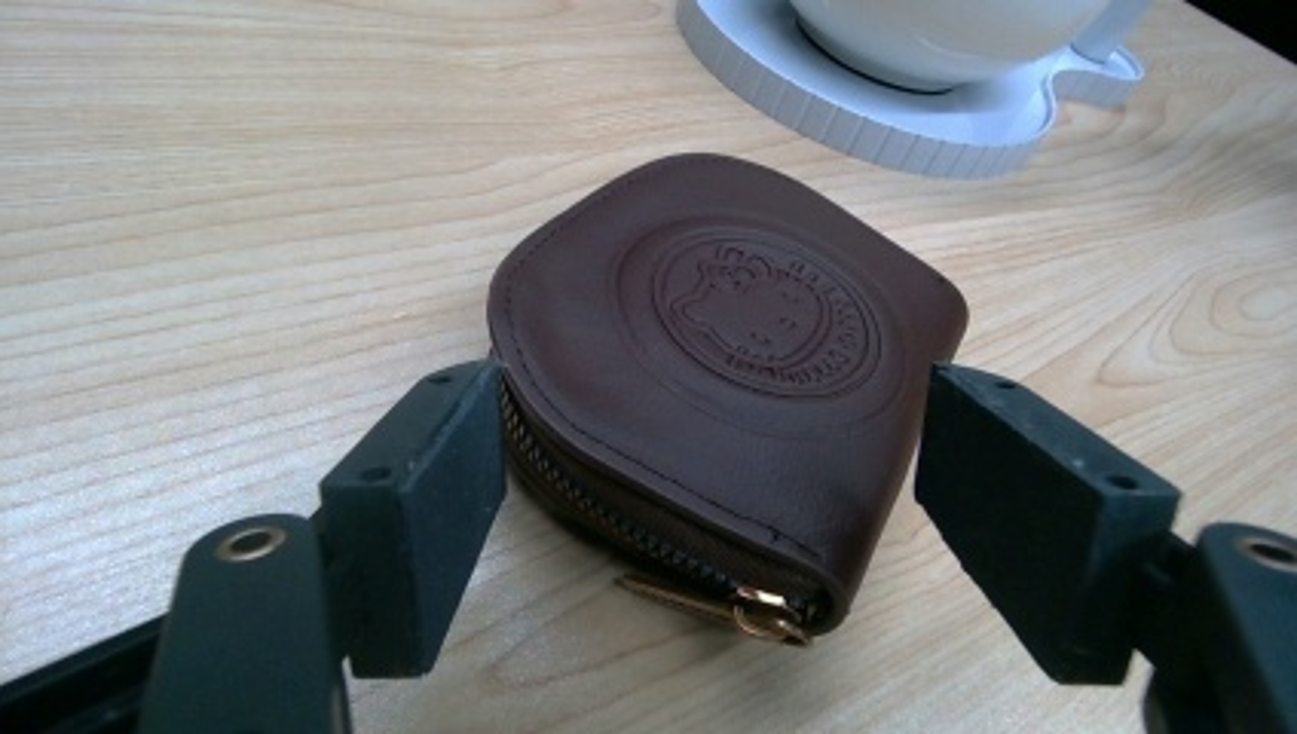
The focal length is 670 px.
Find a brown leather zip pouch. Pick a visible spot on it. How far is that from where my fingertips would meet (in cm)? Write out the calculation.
Where the fingertips would meet: at (705, 411), depth: about 11.4 cm
Brown leather zip pouch: at (723, 328), depth: about 13.0 cm
Forward = object depth - fingertip depth = 13.0 - 11.4 = 1.6 cm
Right of the fingertips: about 0.5 cm
Down from the fingertips: about -1.5 cm
Distance = sqrt(forward^2 + right^2 + down^2) = sqrt(1.6^2 + 0.5^2 + (-1.5)^2) = 2.2 cm
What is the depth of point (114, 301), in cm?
13.5
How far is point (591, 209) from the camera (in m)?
0.143
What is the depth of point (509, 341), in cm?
11.3
